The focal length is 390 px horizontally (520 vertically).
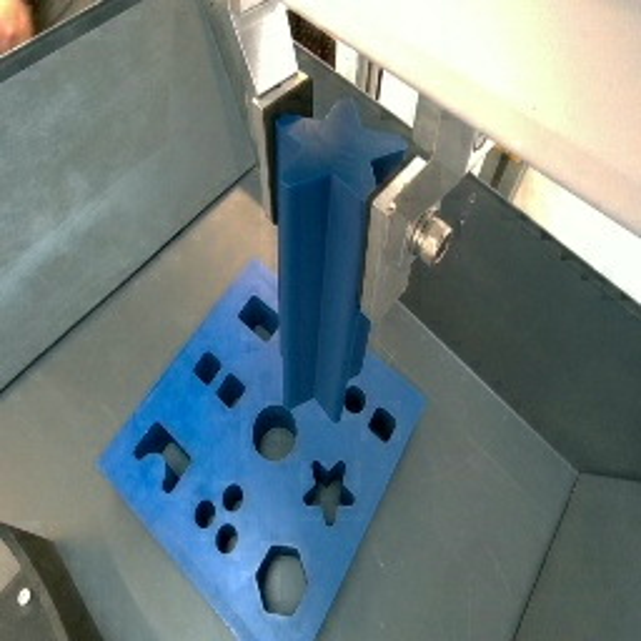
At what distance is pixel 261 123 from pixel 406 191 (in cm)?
5.6

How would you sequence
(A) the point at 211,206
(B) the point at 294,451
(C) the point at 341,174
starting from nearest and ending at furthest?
(C) the point at 341,174 → (B) the point at 294,451 → (A) the point at 211,206

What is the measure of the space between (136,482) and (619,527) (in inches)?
17.52

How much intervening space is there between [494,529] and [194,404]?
12.49 inches

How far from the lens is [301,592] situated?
36.8 centimetres

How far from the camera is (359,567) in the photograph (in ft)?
1.239

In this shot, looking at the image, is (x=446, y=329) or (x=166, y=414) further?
(x=446, y=329)

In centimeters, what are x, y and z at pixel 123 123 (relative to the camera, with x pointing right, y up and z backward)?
(-23.9, 18.6, -49.0)

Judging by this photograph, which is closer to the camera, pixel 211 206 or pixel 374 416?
pixel 374 416

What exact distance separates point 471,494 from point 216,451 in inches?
10.38

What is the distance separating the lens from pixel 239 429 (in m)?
0.378

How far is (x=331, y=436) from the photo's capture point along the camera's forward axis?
0.377 m

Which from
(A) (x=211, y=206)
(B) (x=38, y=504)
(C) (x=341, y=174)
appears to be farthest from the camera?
(A) (x=211, y=206)

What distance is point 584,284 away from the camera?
340 mm

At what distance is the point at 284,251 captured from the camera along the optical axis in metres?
0.128

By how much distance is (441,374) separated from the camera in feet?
1.507

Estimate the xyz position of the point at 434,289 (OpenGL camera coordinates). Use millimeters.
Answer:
(142, 27, -458)

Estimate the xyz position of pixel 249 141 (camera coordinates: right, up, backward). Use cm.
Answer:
(-9.5, 19.9, -57.8)

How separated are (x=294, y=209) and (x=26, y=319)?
18.17 inches

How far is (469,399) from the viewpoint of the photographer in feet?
1.468

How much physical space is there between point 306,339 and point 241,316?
29.0 cm

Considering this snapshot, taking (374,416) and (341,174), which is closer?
(341,174)

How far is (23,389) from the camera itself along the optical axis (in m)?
0.443
